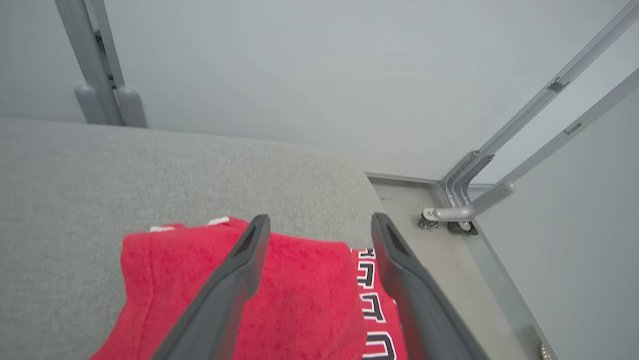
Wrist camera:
### How far from pixel <490, 94> is pixel <103, 321>? [cm]
87.9 centimeters

### Answer this for the image: pixel <103, 321> closer to the camera than pixel <337, 166>? (yes/no)
Yes

### What is the true 3D distance from pixel <328, 329> to pixel <88, 101>? [cm]
63.4 centimeters

### Can you see whether pixel <490, 94> or pixel <328, 329> is farther from the camera?
Pixel <490, 94>

